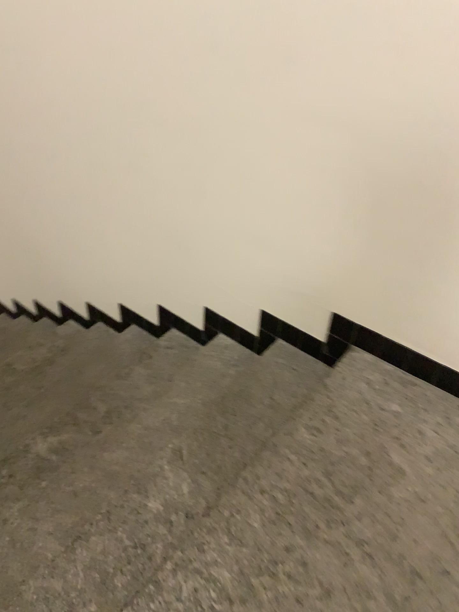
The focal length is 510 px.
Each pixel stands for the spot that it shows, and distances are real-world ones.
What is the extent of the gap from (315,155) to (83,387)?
4.83 feet

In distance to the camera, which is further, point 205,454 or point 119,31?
point 119,31

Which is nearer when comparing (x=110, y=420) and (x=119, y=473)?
(x=119, y=473)

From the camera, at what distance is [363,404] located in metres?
1.63

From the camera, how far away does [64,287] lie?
303 cm

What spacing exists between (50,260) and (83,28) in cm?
141

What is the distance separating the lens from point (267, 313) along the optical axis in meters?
2.04

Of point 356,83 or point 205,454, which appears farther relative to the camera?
point 205,454

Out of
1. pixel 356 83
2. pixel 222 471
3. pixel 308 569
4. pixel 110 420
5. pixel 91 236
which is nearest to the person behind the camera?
pixel 308 569

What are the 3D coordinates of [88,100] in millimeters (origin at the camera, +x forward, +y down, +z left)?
(2066, -807, 568)

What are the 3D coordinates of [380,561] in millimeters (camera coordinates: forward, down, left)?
(1249, 643, -371)

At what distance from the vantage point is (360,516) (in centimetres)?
134

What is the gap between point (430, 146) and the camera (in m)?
1.33

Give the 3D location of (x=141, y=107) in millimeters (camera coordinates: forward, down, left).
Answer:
(1904, -717, 327)

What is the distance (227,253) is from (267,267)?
0.19m

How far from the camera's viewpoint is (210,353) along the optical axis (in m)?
2.24

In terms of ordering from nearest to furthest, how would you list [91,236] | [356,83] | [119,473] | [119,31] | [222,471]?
[356,83], [222,471], [119,473], [119,31], [91,236]

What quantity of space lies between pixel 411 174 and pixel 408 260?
0.27 metres

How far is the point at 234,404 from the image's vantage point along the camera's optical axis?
182cm

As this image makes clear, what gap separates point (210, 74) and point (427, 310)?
3.35 ft

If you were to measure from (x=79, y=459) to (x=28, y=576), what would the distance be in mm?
463

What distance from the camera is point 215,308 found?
2230mm

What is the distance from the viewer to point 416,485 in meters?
1.41
